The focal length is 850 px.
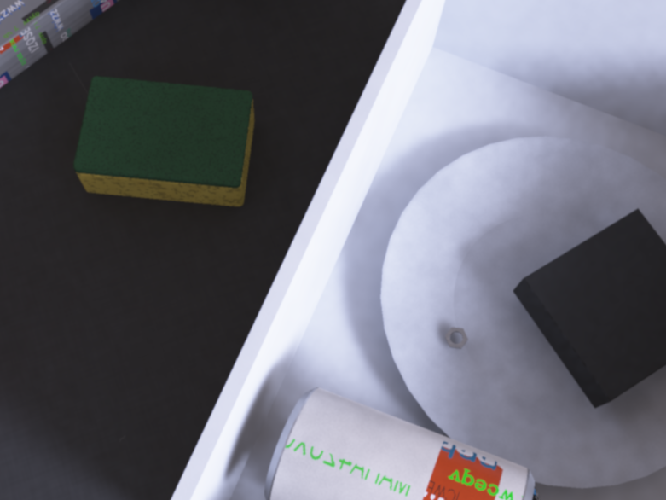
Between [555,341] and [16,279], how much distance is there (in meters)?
0.357

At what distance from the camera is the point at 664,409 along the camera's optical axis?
1.775 ft

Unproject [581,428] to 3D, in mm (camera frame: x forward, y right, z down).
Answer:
(539, 158, 113)

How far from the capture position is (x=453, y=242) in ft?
1.900

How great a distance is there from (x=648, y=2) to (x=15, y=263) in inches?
17.30

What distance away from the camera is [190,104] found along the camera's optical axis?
0.576 m

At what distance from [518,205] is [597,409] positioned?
147 millimetres

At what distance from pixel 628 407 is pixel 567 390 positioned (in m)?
0.039

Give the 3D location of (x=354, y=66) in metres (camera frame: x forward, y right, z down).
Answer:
(0.636, 0.016, -0.137)

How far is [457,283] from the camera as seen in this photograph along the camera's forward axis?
0.573 metres

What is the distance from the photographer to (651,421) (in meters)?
0.538

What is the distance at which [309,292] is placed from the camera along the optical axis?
0.494m

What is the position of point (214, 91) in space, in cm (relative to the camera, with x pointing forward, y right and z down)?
(58.0, -8.1, -10.8)

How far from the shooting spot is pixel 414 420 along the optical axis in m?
0.544

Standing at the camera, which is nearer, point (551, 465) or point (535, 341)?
point (551, 465)

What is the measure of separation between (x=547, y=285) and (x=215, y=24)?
316mm

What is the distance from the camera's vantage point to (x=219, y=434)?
37.2 cm

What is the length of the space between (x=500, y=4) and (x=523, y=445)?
0.951 feet

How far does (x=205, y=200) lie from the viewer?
585 mm
